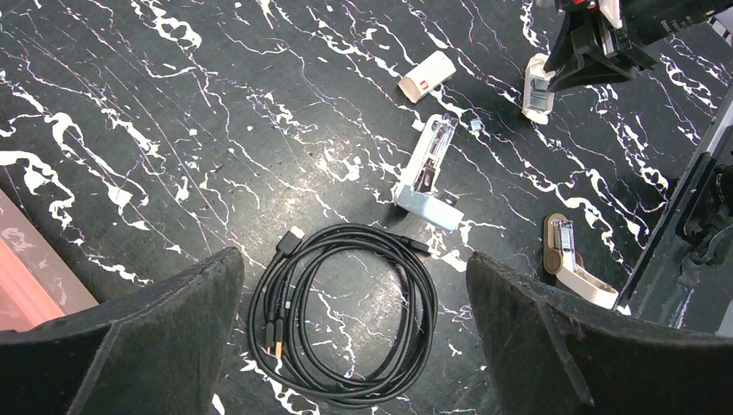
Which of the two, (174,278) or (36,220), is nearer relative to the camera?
(174,278)

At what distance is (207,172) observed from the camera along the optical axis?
326mm

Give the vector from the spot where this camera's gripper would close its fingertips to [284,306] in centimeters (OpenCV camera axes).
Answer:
(-6.0, 6.3, 16.5)

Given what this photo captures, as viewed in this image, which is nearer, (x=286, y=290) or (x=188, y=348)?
(x=188, y=348)

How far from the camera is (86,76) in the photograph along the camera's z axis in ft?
1.034

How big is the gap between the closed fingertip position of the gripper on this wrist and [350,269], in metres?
0.198

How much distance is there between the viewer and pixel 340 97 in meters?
0.369

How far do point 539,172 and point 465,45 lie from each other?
0.165 m

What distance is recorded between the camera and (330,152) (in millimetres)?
357

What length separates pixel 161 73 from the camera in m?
0.331

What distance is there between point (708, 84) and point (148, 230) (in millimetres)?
711

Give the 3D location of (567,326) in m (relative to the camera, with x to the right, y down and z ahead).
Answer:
(0.044, 0.024, 0.079)

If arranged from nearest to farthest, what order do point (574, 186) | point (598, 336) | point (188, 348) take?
point (598, 336)
point (188, 348)
point (574, 186)

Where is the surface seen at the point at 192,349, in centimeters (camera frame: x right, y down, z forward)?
(-4.7, 3.9, 10.4)

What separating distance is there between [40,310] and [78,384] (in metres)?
0.168

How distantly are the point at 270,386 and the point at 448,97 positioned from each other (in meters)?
0.330

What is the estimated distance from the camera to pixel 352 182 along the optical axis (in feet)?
1.173

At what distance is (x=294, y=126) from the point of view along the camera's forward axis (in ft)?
1.158

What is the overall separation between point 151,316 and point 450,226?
20.4 cm

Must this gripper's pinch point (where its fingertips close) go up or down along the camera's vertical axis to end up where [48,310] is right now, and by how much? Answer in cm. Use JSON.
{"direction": "down", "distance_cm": 3.3}

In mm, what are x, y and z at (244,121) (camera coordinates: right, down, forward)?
(-106, -82, 342)

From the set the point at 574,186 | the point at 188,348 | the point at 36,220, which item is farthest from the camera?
the point at 574,186

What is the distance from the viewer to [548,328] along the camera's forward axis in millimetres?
85

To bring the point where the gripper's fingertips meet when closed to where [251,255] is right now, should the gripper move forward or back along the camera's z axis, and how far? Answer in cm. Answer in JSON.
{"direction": "forward", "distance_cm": 17.5}

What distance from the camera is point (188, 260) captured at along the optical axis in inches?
12.24

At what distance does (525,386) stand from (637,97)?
1.713 ft

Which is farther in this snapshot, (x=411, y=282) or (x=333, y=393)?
(x=411, y=282)
